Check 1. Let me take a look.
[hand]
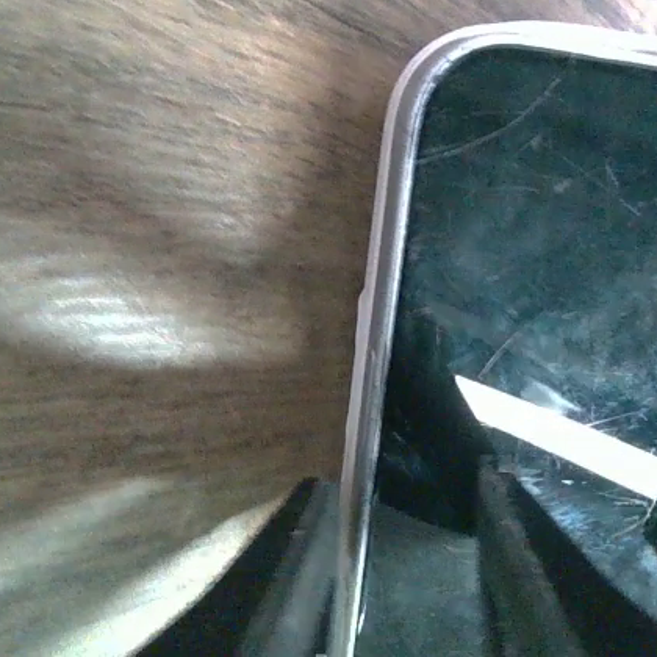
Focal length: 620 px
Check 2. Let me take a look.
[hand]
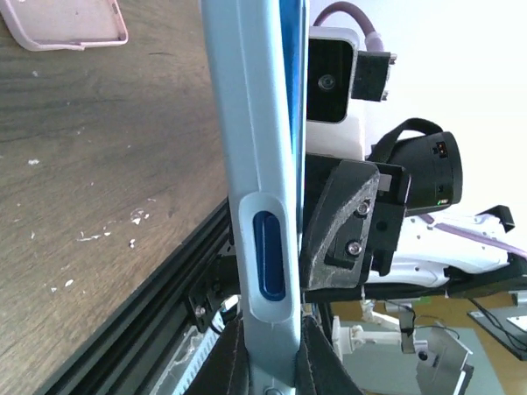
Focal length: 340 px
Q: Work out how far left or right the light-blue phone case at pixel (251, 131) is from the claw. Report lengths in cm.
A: 0.3 left
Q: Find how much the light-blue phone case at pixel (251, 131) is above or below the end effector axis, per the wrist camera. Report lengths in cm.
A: 5.9 up
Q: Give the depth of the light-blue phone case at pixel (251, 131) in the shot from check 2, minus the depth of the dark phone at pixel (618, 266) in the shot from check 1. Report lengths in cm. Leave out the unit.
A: -3.5
